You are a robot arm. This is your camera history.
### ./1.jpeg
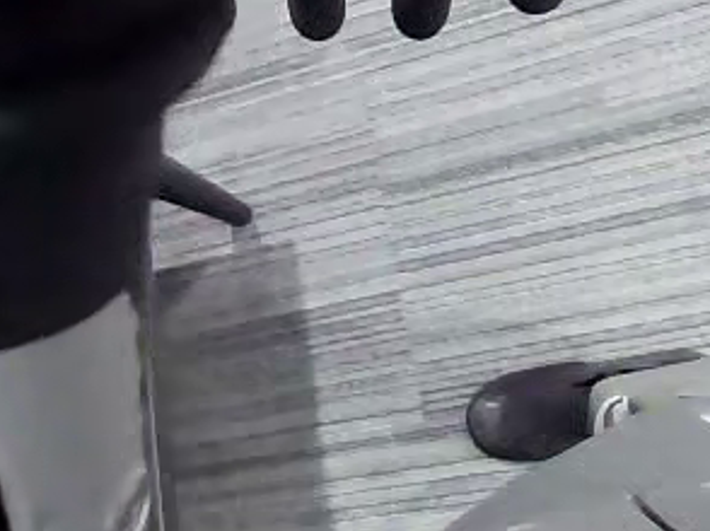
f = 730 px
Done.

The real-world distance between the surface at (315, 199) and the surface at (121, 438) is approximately 25.5 inches.
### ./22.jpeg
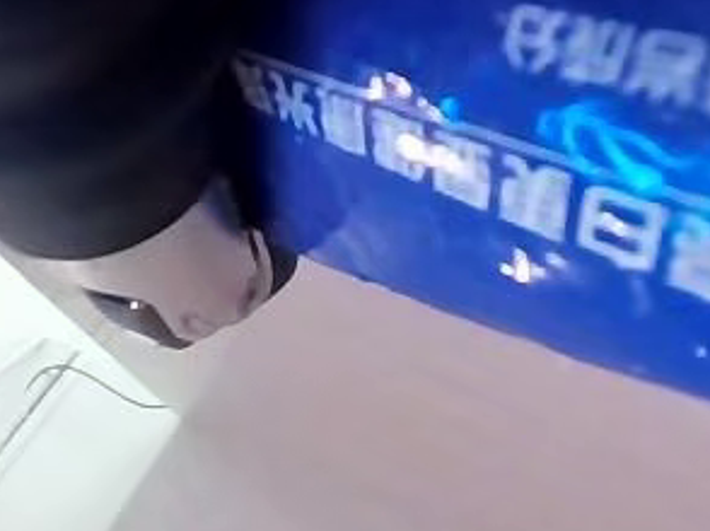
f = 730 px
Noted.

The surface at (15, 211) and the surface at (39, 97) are 0.6 inches apart.
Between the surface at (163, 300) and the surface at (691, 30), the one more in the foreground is the surface at (691, 30).
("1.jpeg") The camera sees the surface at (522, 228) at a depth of 25.7 inches.
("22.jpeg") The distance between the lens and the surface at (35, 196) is 2.6 inches.
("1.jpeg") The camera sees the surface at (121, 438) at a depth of 3.0 inches.
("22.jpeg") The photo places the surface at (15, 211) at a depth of 2.7 inches.
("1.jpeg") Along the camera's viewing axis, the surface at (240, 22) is 30.7 inches out.
